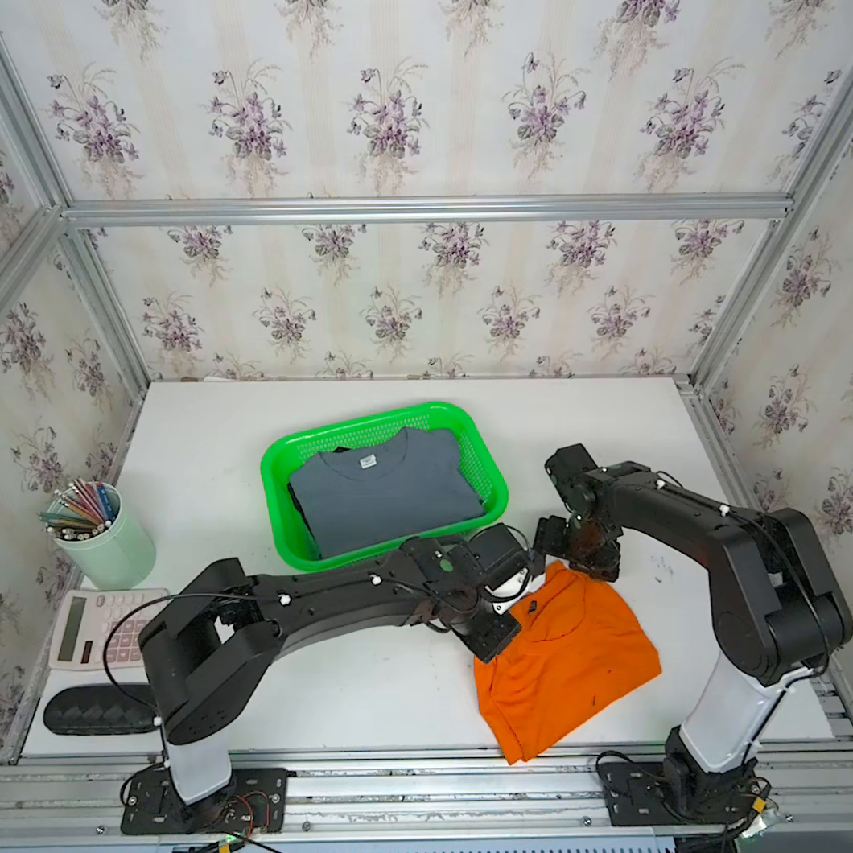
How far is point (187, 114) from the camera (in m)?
0.88
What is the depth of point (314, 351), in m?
1.22
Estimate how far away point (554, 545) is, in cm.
86.6
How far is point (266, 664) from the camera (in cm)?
44.6
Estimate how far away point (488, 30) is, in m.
0.81
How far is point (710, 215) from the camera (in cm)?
99.0
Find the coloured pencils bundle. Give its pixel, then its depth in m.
(86, 509), 0.883 m
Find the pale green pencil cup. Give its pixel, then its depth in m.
(91, 521), 0.892 m
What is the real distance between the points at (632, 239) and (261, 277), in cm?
67.5
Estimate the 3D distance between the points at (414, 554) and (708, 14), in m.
0.82
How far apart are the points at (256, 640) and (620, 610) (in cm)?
65.3
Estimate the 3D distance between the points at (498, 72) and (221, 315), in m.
0.65
